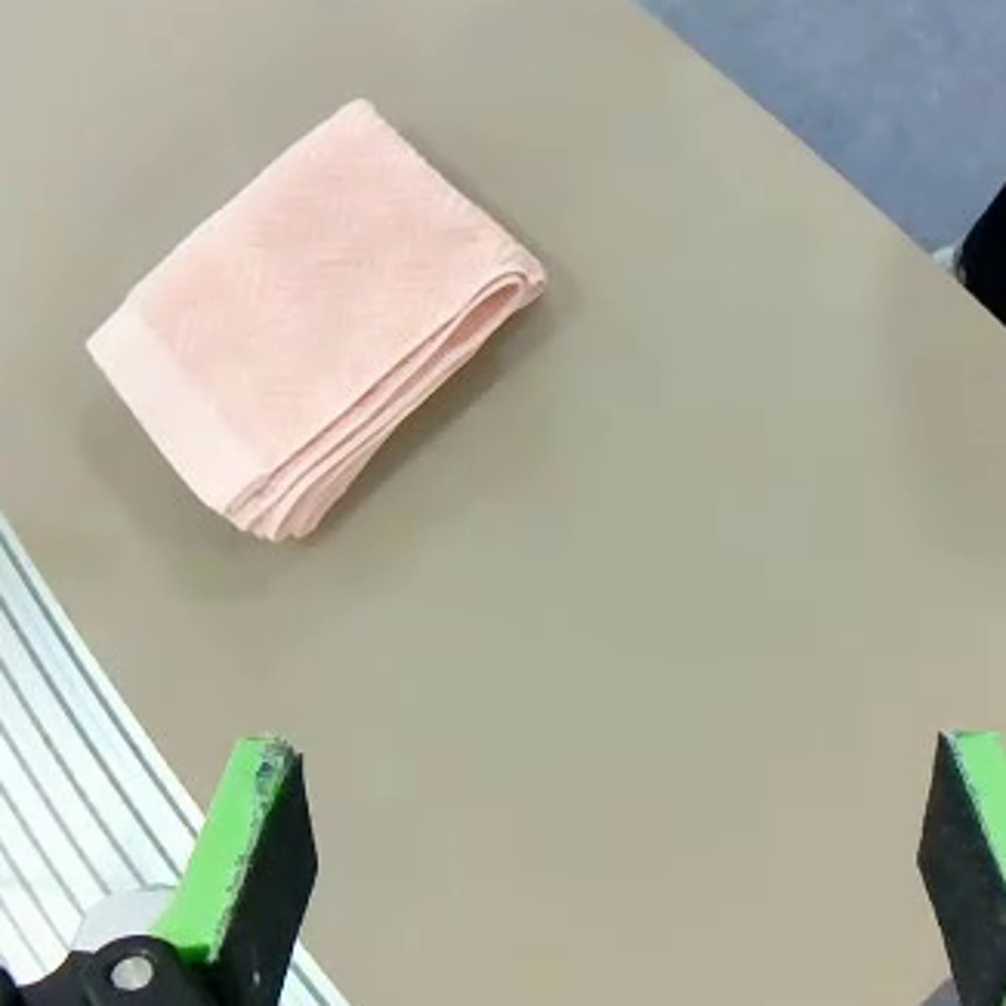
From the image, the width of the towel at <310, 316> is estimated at 24cm.
